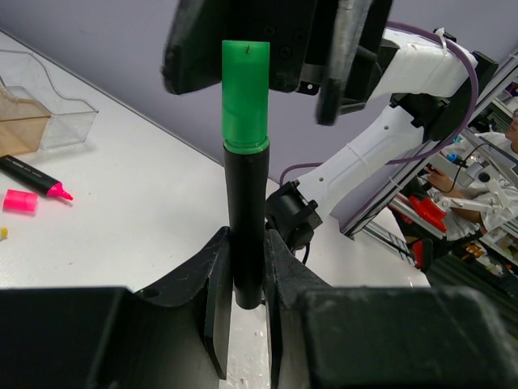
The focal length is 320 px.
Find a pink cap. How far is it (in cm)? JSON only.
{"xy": [24, 202], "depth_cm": 36.9}
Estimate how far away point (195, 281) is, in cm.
8.3
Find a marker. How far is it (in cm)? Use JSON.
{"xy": [17, 169], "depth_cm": 39.5}
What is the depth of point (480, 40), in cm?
61.0
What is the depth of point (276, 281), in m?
0.08
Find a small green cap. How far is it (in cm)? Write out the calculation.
Pixel: (245, 83)
Endpoints: (244, 153), (245, 41)
Apparent size = sqrt((245 - 244)^2 + (153 - 41)^2) = 112 px
True size: about 3.5 cm
Depth = focal length * true size / apparent size = 320 * 3.5 / 112 = 10.0 cm
